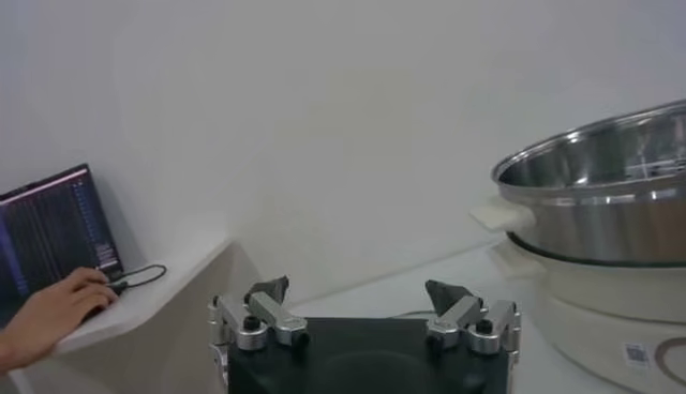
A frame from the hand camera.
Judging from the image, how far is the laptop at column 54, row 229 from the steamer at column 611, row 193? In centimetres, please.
100.0 centimetres.

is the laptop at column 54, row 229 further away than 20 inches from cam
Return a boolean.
True

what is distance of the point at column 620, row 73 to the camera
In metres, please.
0.662 metres.

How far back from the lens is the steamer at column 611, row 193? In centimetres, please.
28.1 centimetres.

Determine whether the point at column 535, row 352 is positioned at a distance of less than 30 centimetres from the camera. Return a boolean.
False

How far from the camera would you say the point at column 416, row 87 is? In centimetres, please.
69.7 centimetres.

